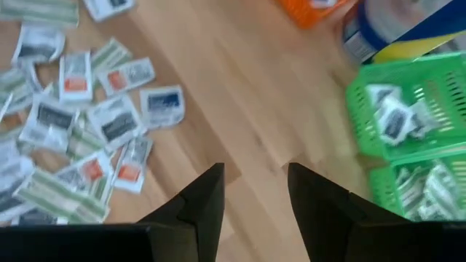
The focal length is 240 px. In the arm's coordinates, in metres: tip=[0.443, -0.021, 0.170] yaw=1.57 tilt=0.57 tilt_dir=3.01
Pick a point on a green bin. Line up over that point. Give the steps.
Green bin: at (429, 76)
Spot straight below the gripper: (231, 177)
Offset right in the picture ≈ 0.278 m
Offset up in the picture ≈ 0.141 m
Picture right, in the arm's axes = (cos(yaw), sin(yaw)) = (cos(1.57), sin(1.57)) = (0.001, 1.000)
Picture up, in the arm's axes = (-sin(yaw), cos(yaw)) = (-1.000, 0.001)
Move = offset right · picture right + offset up · picture up = 0.278 · (0.001, 1.000) + 0.141 · (-1.000, 0.001) = (-0.141, 0.278) m
New position = tip + move = (0.443, -0.021) + (-0.141, 0.278) = (0.302, 0.257) m
Distance to move = √((-0.141)² + 0.278²) = 0.312 m
Lined up before moving (within 0.02 m)? 0.312 ≥ 0.02, so no
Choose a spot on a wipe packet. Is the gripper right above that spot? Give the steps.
Wipe packet: at (136, 149)
Spot straight below the gripper: (231, 177)
Offset right in the picture ≈ -0.112 m
Offset up in the picture ≈ 0.031 m
Picture right, in the arm's axes = (cos(yaw), sin(yaw)) = (cos(1.57), sin(1.57)) = (0.001, 1.000)
Picture up, in the arm's axes = (-sin(yaw), cos(yaw)) = (-1.000, 0.001)
Move = offset right · picture right + offset up · picture up = -0.112 · (0.001, 1.000) + 0.031 · (-1.000, 0.001) = (-0.031, -0.112) m
New position = tip + move = (0.443, -0.021) + (-0.031, -0.112) = (0.412, -0.133) m
Distance to move = √((-0.031)² + (-0.112)²) = 0.116 m
Lined up (within 0.02 m)? 0.116 ≥ 0.02, so no
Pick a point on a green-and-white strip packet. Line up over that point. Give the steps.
Green-and-white strip packet: at (67, 204)
Spot straight below the gripper: (231, 177)
Offset right in the picture ≈ -0.178 m
Offset up in the picture ≈ -0.030 m
Picture right, in the arm's axes = (cos(yaw), sin(yaw)) = (cos(1.57), sin(1.57)) = (0.001, 1.000)
Picture up, in the arm's axes = (-sin(yaw), cos(yaw)) = (-1.000, 0.001)
Move = offset right · picture right + offset up · picture up = -0.178 · (0.001, 1.000) + (-0.030) · (-1.000, 0.001) = (0.030, -0.178) m
New position = tip + move = (0.443, -0.021) + (0.030, -0.178) = (0.473, -0.199) m
Distance to move = √(0.030² + (-0.178)²) = 0.181 m
Lined up before moving (within 0.02 m)? 0.181 ≥ 0.02, so no
